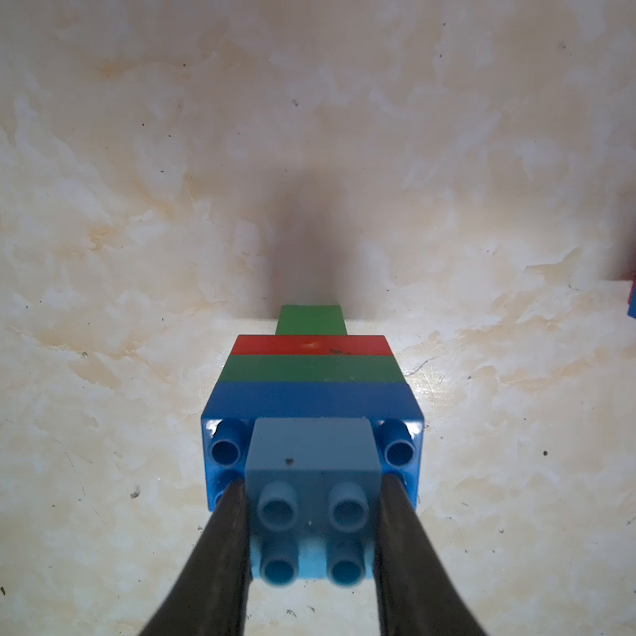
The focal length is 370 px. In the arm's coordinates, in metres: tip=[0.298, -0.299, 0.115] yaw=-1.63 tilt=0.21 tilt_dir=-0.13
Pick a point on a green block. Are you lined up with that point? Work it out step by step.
Green block: pixel (313, 373)
Spot straight below the gripper: (303, 506)
Gap right in the picture ~ 0.004 m
Gap up in the picture ~ 0.018 m
Picture right, in the arm's axes = (cos(yaw), sin(yaw)) = (cos(-1.63), sin(-1.63)) = (-0.059, -0.998)
Picture up, in the arm's axes = (-sin(yaw), cos(yaw)) = (0.998, -0.059)
Move = gap right * picture right + gap up * picture up = 0.004 * (-0.059, -0.998) + 0.018 * (0.998, -0.059) = (0.018, -0.005) m
Goal = tip + move = (0.298, -0.299) + (0.018, -0.005) = (0.316, -0.304) m
Distance to move = sqrt(0.018**2 + (-0.005)**2) = 0.019 m
Lined up (within 0.02 m)? 0.019 < 0.02, so yes
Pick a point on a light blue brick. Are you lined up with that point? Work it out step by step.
Light blue brick: pixel (313, 457)
Spot straight below the gripper: (303, 506)
Gap right in the picture ~ 0.002 m
Gap up in the picture ~ 0.017 m
Picture right, in the arm's axes = (cos(yaw), sin(yaw)) = (cos(-1.63), sin(-1.63)) = (-0.059, -0.998)
Picture up, in the arm's axes = (-sin(yaw), cos(yaw)) = (0.998, -0.059)
Move = gap right * picture right + gap up * picture up = 0.002 * (-0.059, -0.998) + 0.017 * (0.998, -0.059) = (0.017, -0.003) m
Goal = tip + move = (0.298, -0.299) + (0.017, -0.003) = (0.315, -0.302) m
Distance to move = sqrt(0.017**2 + (-0.003)**2) = 0.017 m
Lined up (within 0.02 m)? 0.017 < 0.02, so yes
